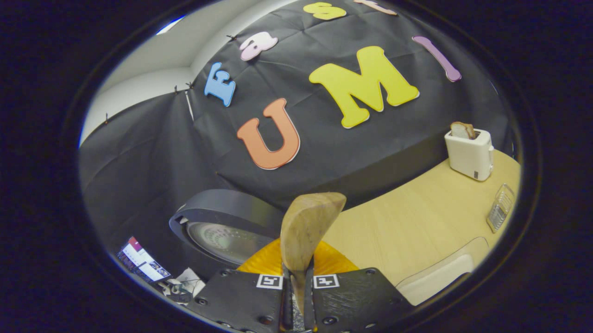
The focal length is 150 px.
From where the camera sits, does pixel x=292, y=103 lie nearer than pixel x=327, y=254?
No
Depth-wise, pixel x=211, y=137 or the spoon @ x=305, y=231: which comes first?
The spoon @ x=305, y=231
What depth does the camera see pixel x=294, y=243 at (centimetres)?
Approximately 8.4 cm
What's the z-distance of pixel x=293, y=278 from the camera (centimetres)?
Approximately 8.4 cm
